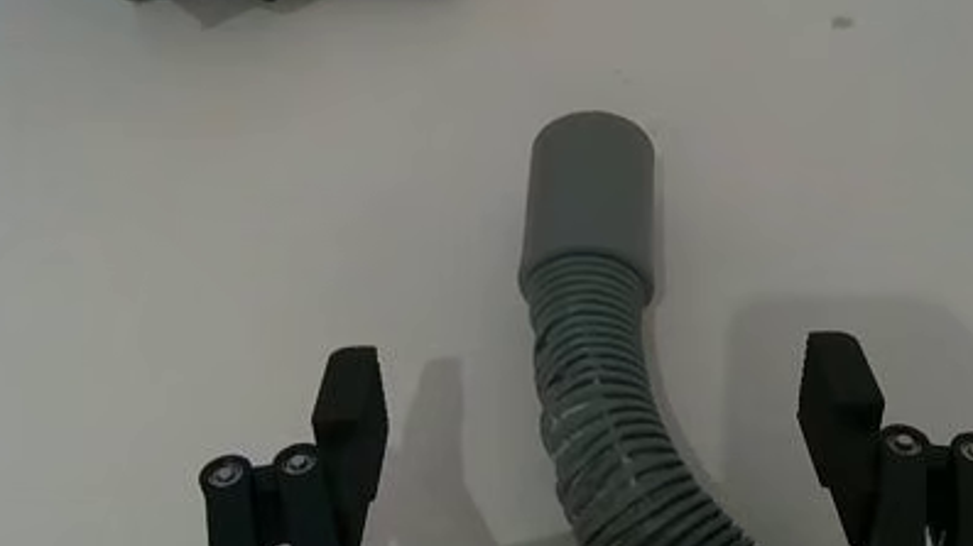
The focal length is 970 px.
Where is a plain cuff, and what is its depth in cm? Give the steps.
Location: (589, 192)
Endpoints: (528, 195), (653, 207)
Size in pixels = √((653 - 528)² + (207 - 195)²) = 126 px
Real size ≈ 2.4 cm
Depth = focal length · real size / size in pixels = 970 · 2.4 / 126 = 18.5 cm
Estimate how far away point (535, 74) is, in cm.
24.3
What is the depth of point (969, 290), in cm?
19.3
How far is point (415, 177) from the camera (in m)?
0.229
